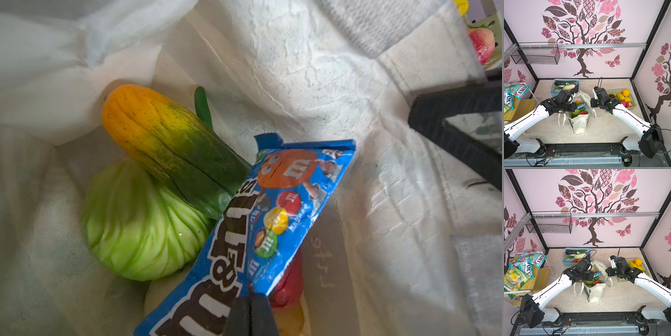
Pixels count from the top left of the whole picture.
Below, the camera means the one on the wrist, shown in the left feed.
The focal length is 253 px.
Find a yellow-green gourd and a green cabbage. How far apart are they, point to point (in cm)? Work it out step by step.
Yellow-green gourd: at (172, 142), depth: about 16.4 cm
Green cabbage: at (137, 233), depth: about 17.0 cm
Difference in the image plane: about 6.2 cm
Depth difference = 17.0 - 16.4 = 0.6 cm
Straight-line distance = sqrt(difference in the image plane^2 + depth difference^2) = sqrt(6.2^2 + 0.6^2) = 6.2 cm
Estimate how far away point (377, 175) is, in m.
0.15
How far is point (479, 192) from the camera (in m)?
0.12
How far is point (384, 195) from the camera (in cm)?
15.4
